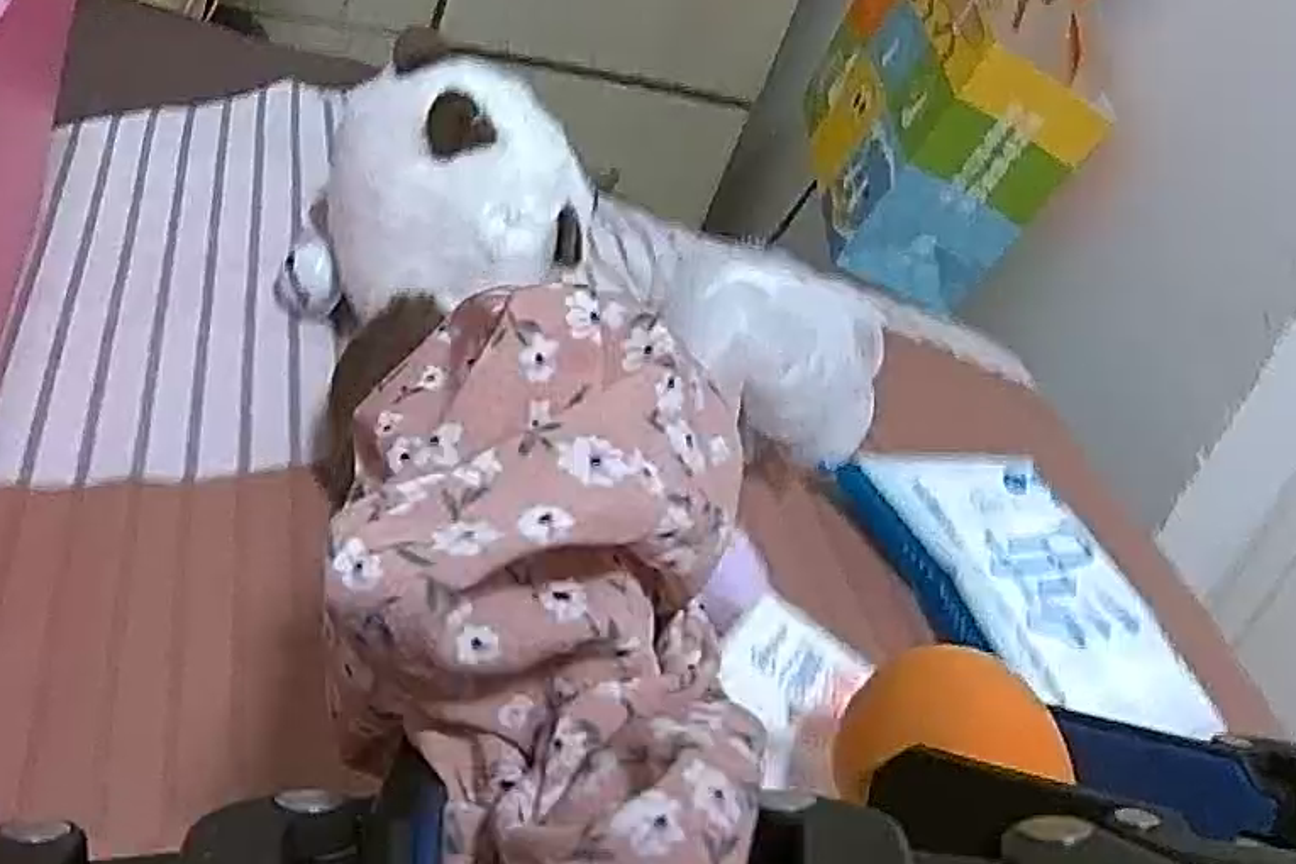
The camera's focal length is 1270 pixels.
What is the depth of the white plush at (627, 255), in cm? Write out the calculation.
Real span ≈ 16.2 cm
Endpoints: (329, 167), (881, 331)
Apparent span = √((881 − 329)² + (331 − 167)²) = 576 px
Depth = focal length × real span ÷ apparent span = 1270 × 16.2 ÷ 576 = 35.7 cm
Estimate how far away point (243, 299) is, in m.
0.346
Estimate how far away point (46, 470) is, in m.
0.266
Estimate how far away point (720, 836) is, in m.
0.101
